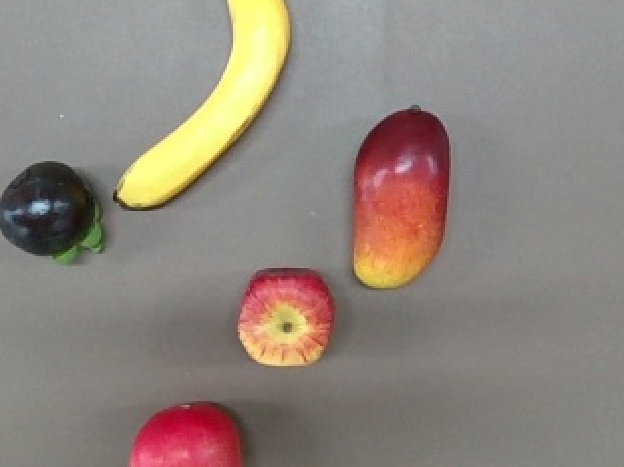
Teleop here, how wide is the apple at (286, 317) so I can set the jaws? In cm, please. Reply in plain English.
A grasp on the apple at (286, 317) requires a jaw opening of about 6.1 centimetres.
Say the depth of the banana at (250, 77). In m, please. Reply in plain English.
From where the picture was taken, the banana at (250, 77) is about 0.511 metres away.
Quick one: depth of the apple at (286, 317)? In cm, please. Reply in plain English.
Measured from the camera, the apple at (286, 317) is 50.2 centimetres away.
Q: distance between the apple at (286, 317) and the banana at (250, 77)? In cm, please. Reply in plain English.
Going straight from the apple at (286, 317) to the banana at (250, 77) covers 15.8 centimetres.
